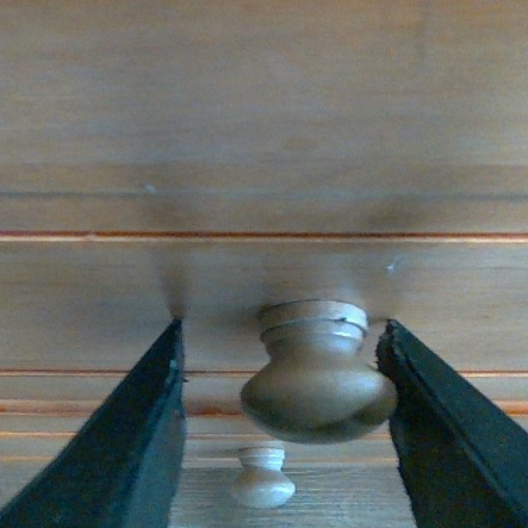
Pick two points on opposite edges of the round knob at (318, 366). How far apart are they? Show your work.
Actual size: about 2.1 cm
Edge pixels: (318, 301), (318, 443)
Size in the image = 443 - 301 = 142 px
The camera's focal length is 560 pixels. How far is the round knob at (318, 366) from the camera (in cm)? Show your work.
Distance = focal length * actual size / size in the image = 560 * 2.1 / 142 = 8.3 cm
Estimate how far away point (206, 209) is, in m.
0.063
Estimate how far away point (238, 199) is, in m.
0.062
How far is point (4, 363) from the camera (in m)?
0.119
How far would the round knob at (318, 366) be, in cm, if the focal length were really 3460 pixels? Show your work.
Distance = focal length * actual size / size in the image = 3460 * 2.1 / 142 = 51.2 cm
